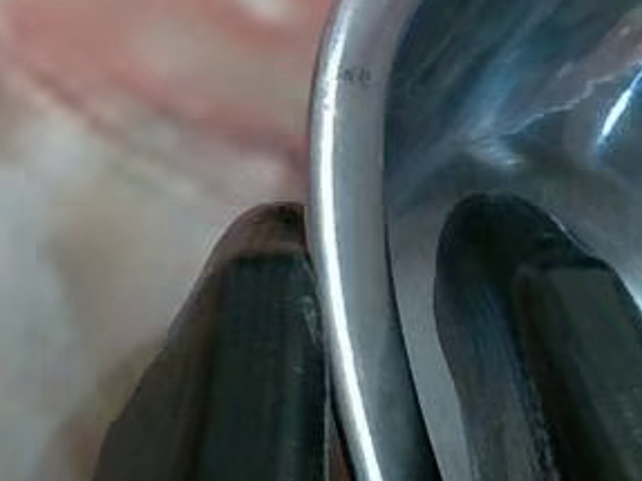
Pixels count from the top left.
How far is the point at 285,229 from where the picture was taken? Answer: 0.086 meters
Give the depth of the point at 157,164 relative to the camera. Answer: 0.169 meters
Which object has the greater depth, the point at 580,291 or the point at 61,345? Answer: The point at 61,345
How far does the camera sit from the point at 206,99? Answer: 0.186 meters
